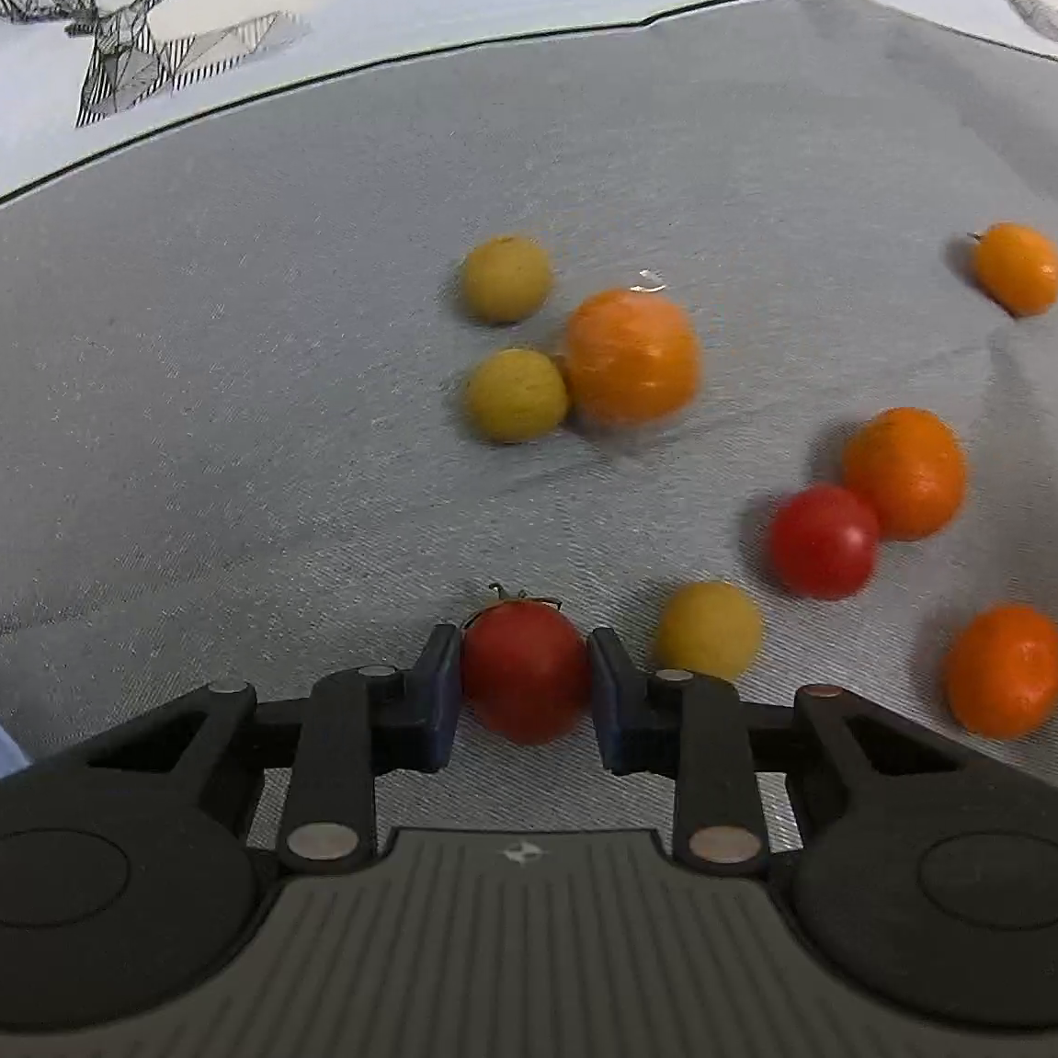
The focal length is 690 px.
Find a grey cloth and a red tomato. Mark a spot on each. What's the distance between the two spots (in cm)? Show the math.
Grey cloth: pixel (181, 415), depth ≈ 18.9 cm
Red tomato: pixel (526, 673), depth ≈ 13.1 cm
Offset in the image plane ≈ 12.0 cm
Depth offset = 18.9 - 13.1 = 5.8 cm
Distance = √(offset in the image plane² + depth offset²) = √(12.0² + 5.8²) = 13.3 cm
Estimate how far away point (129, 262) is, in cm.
21.1
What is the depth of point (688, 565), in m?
0.176
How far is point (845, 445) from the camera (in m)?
0.182
